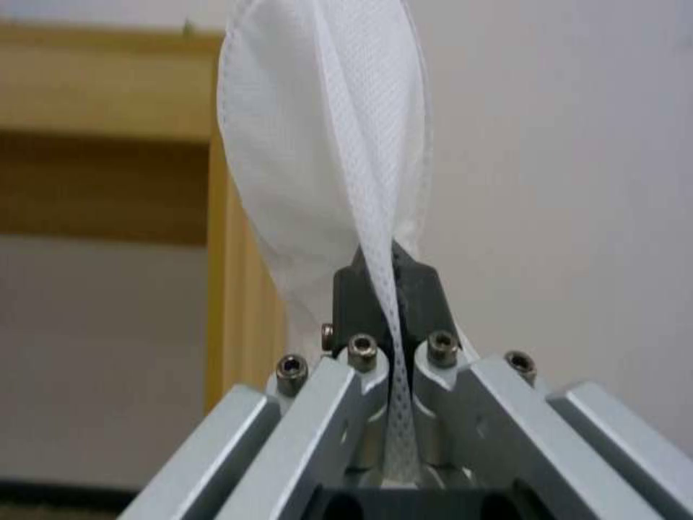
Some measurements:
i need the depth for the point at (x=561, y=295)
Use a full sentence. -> Looking through the camera, the point at (x=561, y=295) is about 87.2 centimeters away.
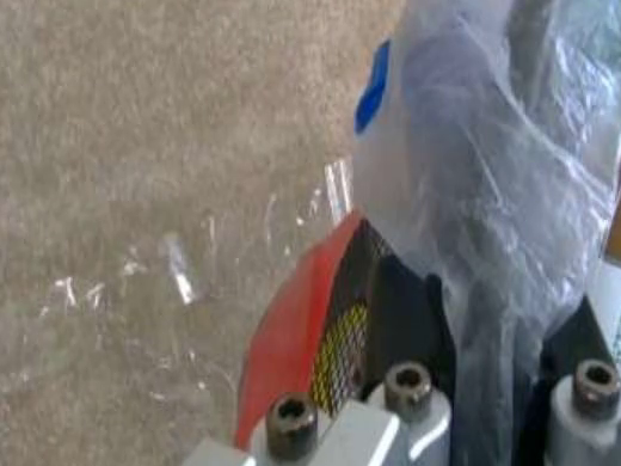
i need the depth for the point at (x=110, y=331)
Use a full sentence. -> Looking through the camera, the point at (x=110, y=331) is about 45.2 centimeters away.
